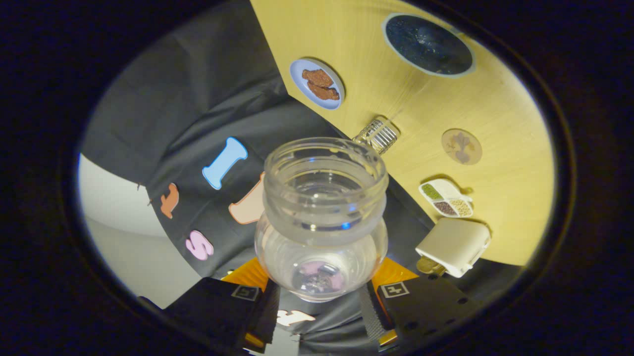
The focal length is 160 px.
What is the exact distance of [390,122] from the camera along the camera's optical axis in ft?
1.065

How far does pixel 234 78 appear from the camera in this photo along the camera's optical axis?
59.4cm

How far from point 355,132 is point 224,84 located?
2.501 feet

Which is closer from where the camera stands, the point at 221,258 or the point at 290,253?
the point at 290,253

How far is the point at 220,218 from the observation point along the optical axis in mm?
692

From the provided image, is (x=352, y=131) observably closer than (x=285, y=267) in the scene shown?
No

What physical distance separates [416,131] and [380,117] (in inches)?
3.54

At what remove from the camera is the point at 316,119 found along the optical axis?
0.688m

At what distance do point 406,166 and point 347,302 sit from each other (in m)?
0.824

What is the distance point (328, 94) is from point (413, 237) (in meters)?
0.744

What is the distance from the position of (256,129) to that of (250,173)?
0.249 metres

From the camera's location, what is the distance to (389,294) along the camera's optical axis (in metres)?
0.061

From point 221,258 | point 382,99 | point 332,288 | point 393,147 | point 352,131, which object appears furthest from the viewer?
point 221,258

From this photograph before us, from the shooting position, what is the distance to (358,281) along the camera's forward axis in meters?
0.079

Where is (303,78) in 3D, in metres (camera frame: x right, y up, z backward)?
(-0.047, 0.347, -0.369)

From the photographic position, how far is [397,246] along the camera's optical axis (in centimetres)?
63.8

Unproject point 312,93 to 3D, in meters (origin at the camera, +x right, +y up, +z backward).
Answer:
(-0.024, 0.320, -0.422)

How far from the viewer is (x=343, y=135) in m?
0.665

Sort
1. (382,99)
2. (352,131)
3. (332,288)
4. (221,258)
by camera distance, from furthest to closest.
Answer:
(221,258) → (352,131) → (382,99) → (332,288)

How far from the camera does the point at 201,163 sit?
29.39 inches

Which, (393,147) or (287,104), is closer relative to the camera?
(393,147)

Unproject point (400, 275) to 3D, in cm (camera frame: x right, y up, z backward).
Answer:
(5.4, -7.0, -8.3)

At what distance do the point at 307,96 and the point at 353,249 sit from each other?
0.512 m
